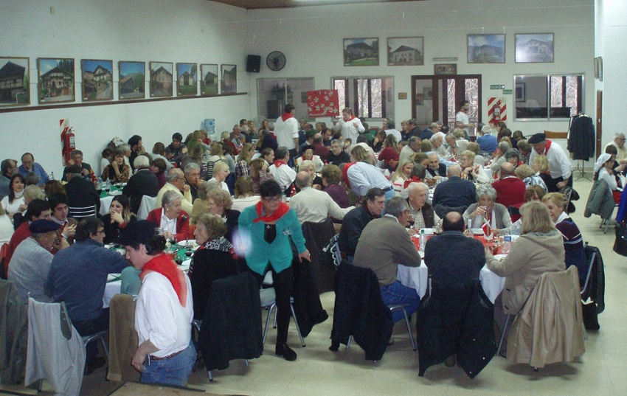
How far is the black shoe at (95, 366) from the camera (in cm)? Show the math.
Edges: (84, 374), (105, 359)
Actual span parallel to the image plane ≈ 19.6 cm
Span in pixels = √((105 − 84)² + (374 − 359)²) = 26 px
Focal length ≈ 700 px
Distance = focal length × actual span / span in pixels = 700 × 19.6 / 26 = 527.7 cm
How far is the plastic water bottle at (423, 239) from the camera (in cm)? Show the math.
Edges: (423, 228), (423, 251)
Actual span parallel to the image plane ≈ 19.2 cm
Span in pixels = 251 − 228 = 23 px
Distance = focal length × actual span / span in pixels = 700 × 19.2 / 23 = 584.3 cm
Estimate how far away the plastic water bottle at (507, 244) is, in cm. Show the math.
Edges: (508, 231), (504, 253)
Actual span parallel to the image plane ≈ 18.4 cm
Span in pixels = √((508 − 504)² + (253 − 231)²) = 22 px
Distance = focal length × actual span / span in pixels = 700 × 18.4 / 22 = 585.5 cm
